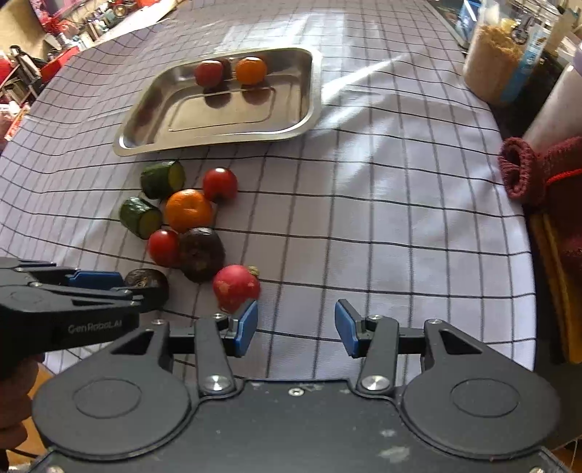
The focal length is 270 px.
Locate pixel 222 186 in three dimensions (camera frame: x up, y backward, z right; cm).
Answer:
(4.8, -23.0, -6.6)

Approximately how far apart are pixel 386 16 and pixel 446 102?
30.5cm

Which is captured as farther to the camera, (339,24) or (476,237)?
(339,24)

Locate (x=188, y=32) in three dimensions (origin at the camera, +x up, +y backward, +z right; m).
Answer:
(0.474, -0.443, -0.246)

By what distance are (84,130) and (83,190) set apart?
17.1cm

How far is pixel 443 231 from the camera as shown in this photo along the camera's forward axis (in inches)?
8.72

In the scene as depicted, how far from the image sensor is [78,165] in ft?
1.035

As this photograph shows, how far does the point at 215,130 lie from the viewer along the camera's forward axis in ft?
0.962

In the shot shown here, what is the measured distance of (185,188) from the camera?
0.868ft

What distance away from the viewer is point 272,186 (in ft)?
0.837

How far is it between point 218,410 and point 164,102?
1.350ft

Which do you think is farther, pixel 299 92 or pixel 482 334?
pixel 299 92

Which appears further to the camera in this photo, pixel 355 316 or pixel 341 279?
pixel 341 279

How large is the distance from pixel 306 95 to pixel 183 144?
0.496ft

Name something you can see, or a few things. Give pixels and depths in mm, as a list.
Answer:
- red fruit [235, 287]: 189 mm
- rolled dark red cloth [524, 170]: 193 mm

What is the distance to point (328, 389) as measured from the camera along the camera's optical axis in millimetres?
56

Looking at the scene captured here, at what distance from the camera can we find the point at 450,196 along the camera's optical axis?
23.3 centimetres

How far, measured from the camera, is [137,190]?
0.900 feet
